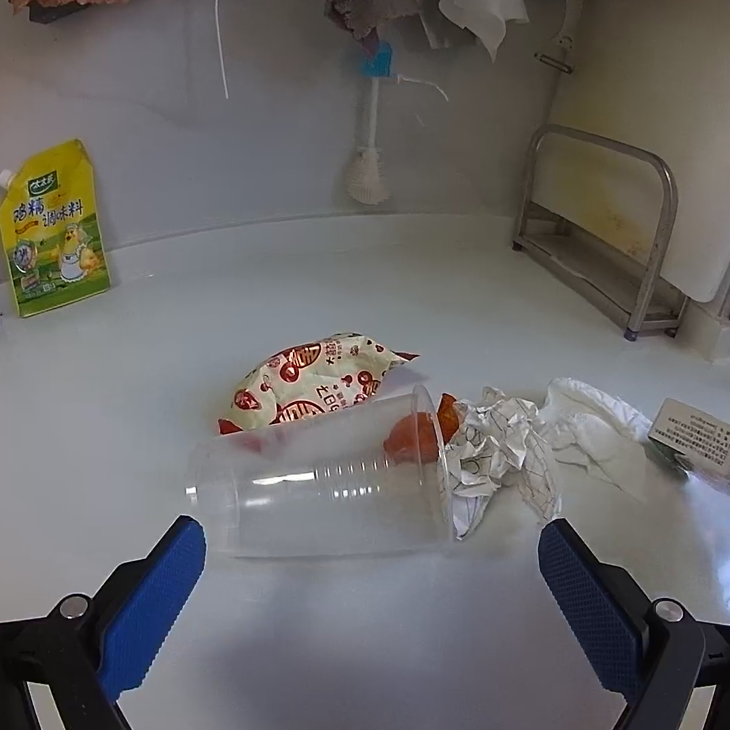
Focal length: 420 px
1. If this photo were rotated 90 degrees counterclockwise, would the yellow seasoning pouch be below or above the snack wrapper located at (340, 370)?
below
2. If a cloth is pulled across the picture starting from the right edge, which gets covered first: the snack wrapper or the yellow seasoning pouch?
the snack wrapper
3. Would tapping the metal stand located at (589, 266) from the left move it closer to the middle of the image?
no
4. In a Cartesian frame with y pointing up over the image, would subtracting the y of the yellow seasoning pouch from the y of the snack wrapper give a positive or negative number?
negative
5. Cropping away the upper part of the picture bit by bit, which of the snack wrapper or the yellow seasoning pouch is the last to remain?
the snack wrapper
